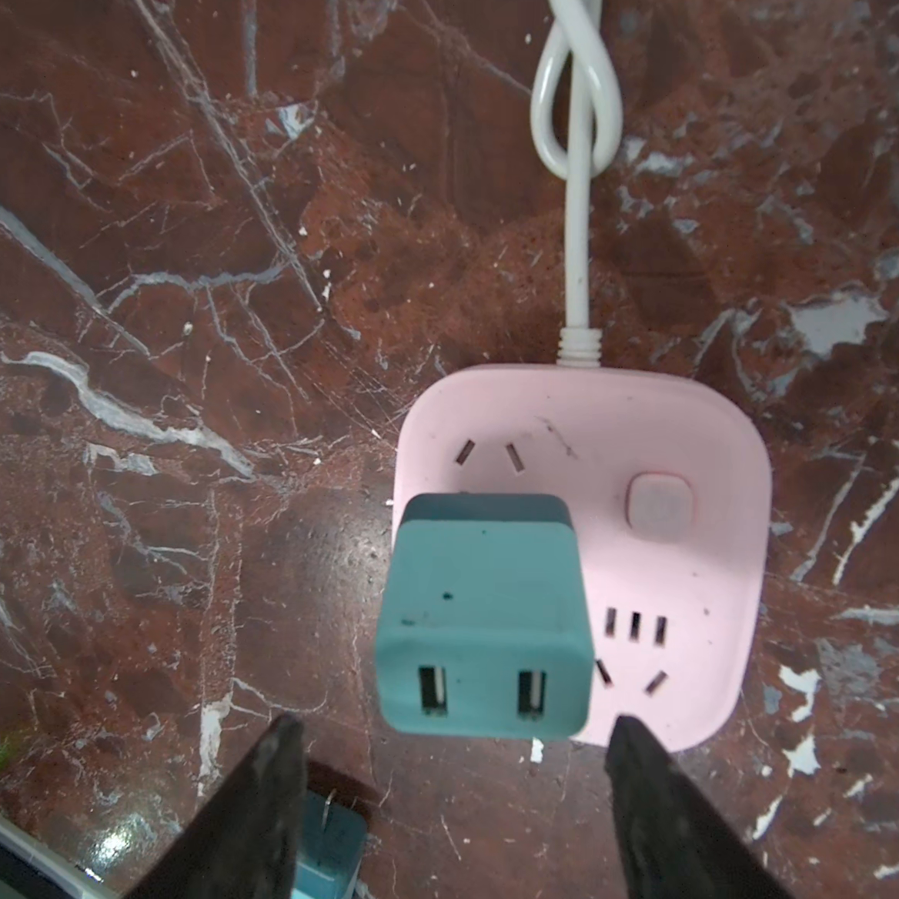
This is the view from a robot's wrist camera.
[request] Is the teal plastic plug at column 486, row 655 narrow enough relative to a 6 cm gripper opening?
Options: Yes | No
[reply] Yes
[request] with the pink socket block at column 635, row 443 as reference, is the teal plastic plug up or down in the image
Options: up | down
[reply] down
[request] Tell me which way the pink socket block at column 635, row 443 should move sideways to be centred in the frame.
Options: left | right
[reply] left
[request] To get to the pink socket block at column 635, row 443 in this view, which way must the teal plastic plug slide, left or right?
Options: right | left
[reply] right
